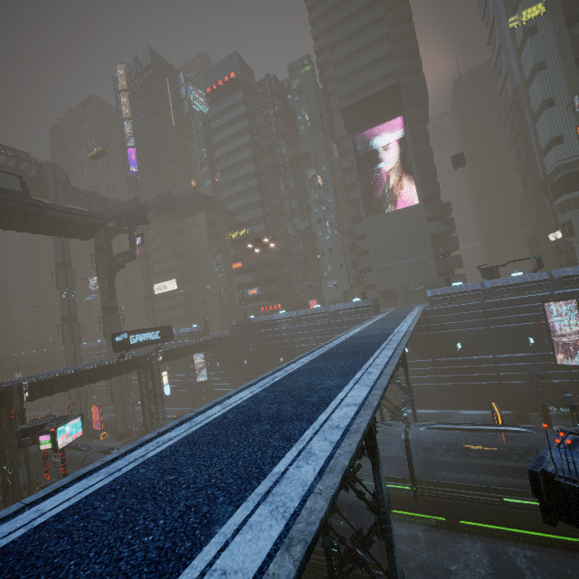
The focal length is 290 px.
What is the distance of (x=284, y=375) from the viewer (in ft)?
35.2

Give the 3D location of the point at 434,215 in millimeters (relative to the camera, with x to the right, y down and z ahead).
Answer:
(23542, -11954, 46938)

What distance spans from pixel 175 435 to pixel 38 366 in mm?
87644

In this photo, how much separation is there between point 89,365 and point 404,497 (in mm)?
29974

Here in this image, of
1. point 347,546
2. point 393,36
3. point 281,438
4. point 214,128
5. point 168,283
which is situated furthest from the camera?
point 168,283

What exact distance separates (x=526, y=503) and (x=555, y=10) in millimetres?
64352

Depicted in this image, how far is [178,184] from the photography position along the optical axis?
7338 centimetres

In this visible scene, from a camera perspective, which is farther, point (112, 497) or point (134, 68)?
point (134, 68)

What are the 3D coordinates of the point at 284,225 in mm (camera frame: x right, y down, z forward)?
(-979, -12544, 56938)

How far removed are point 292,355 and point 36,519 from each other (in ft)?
129

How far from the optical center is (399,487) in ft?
63.9

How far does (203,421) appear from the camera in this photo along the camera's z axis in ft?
23.7

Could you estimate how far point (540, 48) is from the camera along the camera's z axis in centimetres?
4462

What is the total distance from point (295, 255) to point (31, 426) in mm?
45069

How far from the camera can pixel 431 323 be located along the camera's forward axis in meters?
34.3

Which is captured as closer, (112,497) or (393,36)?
(112,497)

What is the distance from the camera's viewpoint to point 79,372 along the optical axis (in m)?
28.6

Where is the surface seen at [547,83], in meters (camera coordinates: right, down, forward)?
(39.54, -31.50, 44.31)

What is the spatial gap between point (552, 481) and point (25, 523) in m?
11.2

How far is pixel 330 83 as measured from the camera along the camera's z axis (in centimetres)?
5397

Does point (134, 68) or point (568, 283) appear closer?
point (568, 283)

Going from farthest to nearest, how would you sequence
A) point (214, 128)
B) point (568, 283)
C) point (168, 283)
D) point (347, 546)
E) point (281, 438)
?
point (168, 283)
point (214, 128)
point (568, 283)
point (347, 546)
point (281, 438)

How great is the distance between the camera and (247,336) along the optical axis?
45.9m
